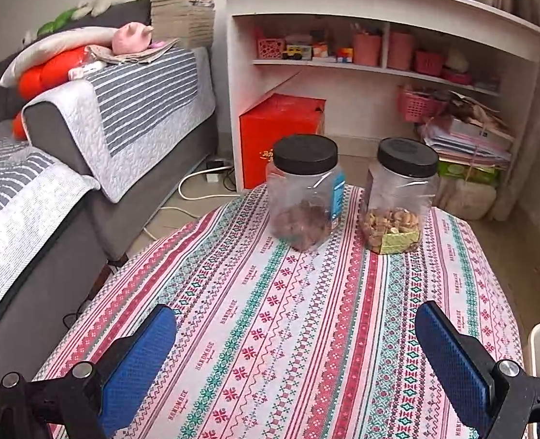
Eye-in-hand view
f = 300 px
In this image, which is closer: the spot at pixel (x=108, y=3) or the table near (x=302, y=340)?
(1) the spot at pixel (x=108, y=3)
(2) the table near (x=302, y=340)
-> (2) the table near (x=302, y=340)
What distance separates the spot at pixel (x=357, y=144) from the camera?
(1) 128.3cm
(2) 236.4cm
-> (1) 128.3cm
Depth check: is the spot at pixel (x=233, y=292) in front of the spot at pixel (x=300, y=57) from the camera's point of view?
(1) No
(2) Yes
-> (2) Yes
